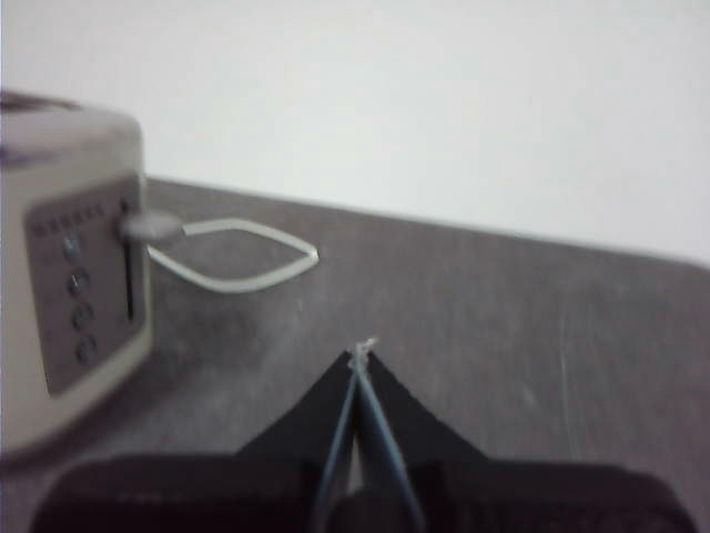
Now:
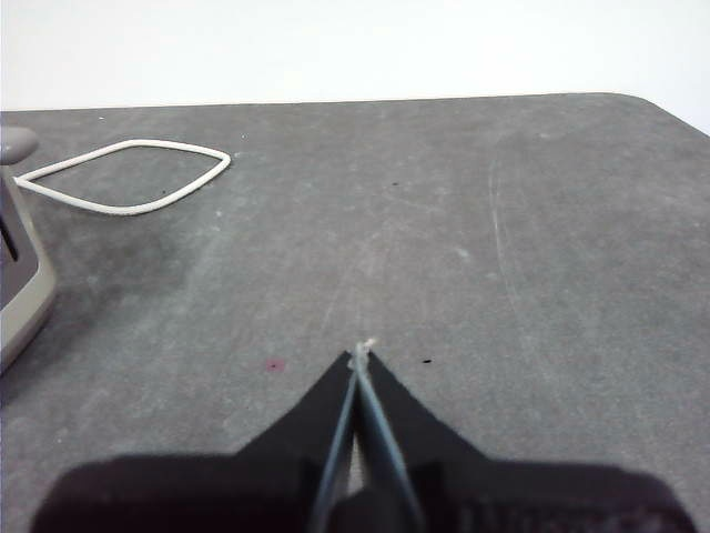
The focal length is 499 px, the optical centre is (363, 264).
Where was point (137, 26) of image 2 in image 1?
[263, 127]
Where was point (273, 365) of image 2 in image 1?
hidden
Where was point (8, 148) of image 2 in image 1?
[160, 229]
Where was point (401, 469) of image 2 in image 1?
on the gripper
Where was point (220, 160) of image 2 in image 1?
[308, 255]
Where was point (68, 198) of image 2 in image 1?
[174, 266]
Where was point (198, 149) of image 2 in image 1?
[290, 241]
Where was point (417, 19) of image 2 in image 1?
[510, 162]
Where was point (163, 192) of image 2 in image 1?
[254, 274]
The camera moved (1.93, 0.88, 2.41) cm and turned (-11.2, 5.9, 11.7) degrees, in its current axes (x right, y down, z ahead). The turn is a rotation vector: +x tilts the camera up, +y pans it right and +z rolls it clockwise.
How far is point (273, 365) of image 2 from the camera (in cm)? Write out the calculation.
Same point in image 1: hidden, so can't triangulate
Estimated depth ≈ 29.0 cm
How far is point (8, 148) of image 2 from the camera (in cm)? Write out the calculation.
Same point in image 1: (160, 229)
Lens distortion: small
With the camera's turn undone = (160, 229) rotated by (11.2, -5.9, -11.7) degrees = (78, 176)
Parallax in x = 78 - 8 = 70 px
Pixels from centre = 78 - 363 = -285 px
Depth = (focal length · move right - pixels from centre · move ahead) / parallax = (499 · 1.93 - (-285) · 2.41) / 70 = (963.07 - (-686.85)) / 70 = 1649.92 / 70 = 23.6 cm
